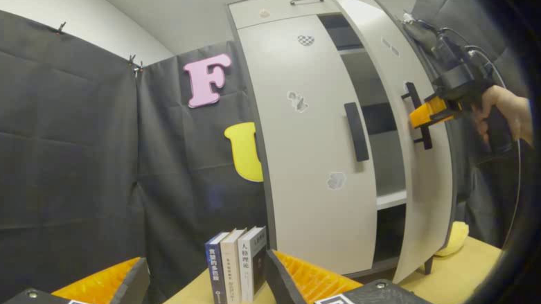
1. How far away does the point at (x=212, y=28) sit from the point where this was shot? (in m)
Seen from the camera, the point at (x=212, y=28) lies at a depth of 2.322 metres.
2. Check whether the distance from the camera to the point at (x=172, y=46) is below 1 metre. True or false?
false
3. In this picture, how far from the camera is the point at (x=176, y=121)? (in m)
The point at (x=176, y=121) sits 1.166 metres from the camera.
